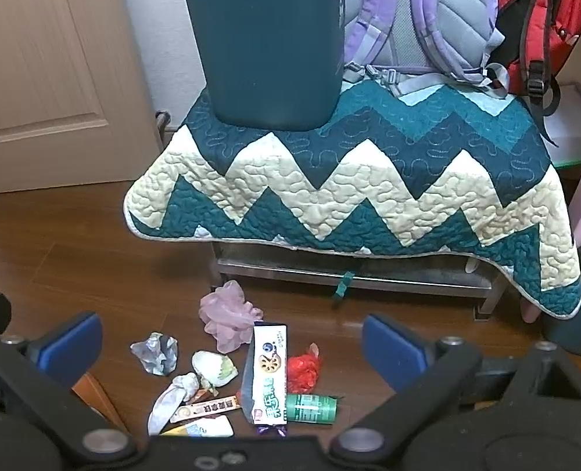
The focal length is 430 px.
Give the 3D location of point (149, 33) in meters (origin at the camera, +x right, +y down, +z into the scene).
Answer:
(-0.359, -0.533, 1.010)

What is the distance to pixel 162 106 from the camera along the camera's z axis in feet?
3.905

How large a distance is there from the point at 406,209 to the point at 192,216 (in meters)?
0.346

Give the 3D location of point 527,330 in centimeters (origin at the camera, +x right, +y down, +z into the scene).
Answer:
(50.3, 20.2, 80.3)

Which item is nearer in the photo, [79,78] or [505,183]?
[505,183]

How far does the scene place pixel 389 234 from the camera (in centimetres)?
66.6

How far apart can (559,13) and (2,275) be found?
1.389 metres

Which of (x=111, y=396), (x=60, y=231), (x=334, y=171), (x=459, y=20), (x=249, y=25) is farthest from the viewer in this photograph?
(x=60, y=231)

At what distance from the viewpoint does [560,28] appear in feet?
1.862

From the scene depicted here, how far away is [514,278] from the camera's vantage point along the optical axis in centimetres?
67.9

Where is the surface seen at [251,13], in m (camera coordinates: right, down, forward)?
(-0.044, -0.287, 0.509)

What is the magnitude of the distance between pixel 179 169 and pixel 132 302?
0.405m

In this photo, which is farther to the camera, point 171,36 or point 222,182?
point 171,36

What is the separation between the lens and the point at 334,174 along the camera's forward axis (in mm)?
613

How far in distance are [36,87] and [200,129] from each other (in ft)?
2.064

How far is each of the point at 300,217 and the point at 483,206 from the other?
0.930 feet

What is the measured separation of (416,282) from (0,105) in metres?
1.143

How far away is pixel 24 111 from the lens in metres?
0.997

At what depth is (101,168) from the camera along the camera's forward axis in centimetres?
116.5

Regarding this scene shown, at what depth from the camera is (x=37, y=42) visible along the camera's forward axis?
854 millimetres

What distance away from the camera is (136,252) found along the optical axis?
1.014 m

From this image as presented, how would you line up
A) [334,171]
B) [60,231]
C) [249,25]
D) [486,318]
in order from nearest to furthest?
[249,25]
[334,171]
[486,318]
[60,231]

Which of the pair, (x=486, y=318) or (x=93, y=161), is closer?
(x=486, y=318)
